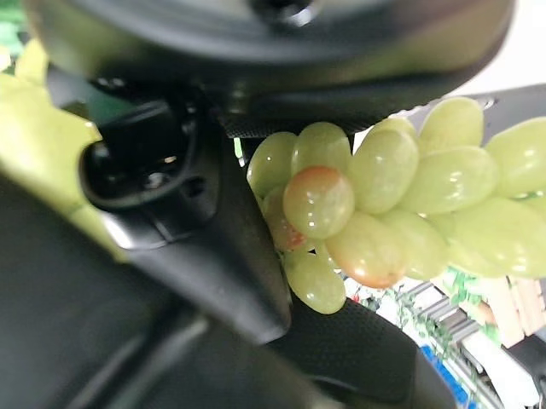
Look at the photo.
Need depth of the spot at (258,342) from the camera.
[a] 4.8 centimeters
[b] 7.6 centimeters
-> b
Find the distance between the spot at (28,177) and the spot at (392,379).
[a] 12.2 centimeters
[b] 39.6 centimeters
[c] 22.0 centimeters
-> a
distance from camera to the spot at (392,379)?
[a] 3.9 centimeters
[b] 8.4 centimeters
-> b
Order the spot at (393,365) and the spot at (208,215) by distance to the camera: which is closest?
[a] the spot at (393,365)
[b] the spot at (208,215)
-> b
Does the spot at (391,362) fall at a range of less than 20 centimeters from the camera?
[a] Yes
[b] No
-> a
Depth to the spot at (28,177), please.
[a] 21.0 centimeters
[b] 11.7 centimeters
[c] 6.6 centimeters
-> c
Could you check if the spot at (326,71) is closer to the camera than 10 centimeters?
[a] No
[b] Yes
-> b
